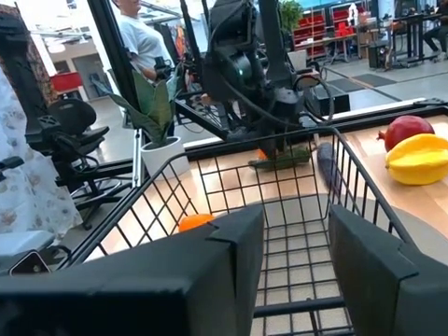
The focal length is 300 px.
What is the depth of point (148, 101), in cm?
64.1
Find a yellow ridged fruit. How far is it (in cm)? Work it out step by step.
Location: (422, 158)
Edge pixels: (410, 138), (432, 182)
Apparent span = √((432 − 410)² + (182 − 138)²) = 49 px
Physical span ≈ 7.3 cm
Depth = focal length × physical span ÷ apparent span = 300 × 7.3 ÷ 49 = 44.7 cm
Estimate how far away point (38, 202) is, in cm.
177.7
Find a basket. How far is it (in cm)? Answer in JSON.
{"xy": [300, 306], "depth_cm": 15.8}
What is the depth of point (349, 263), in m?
0.080
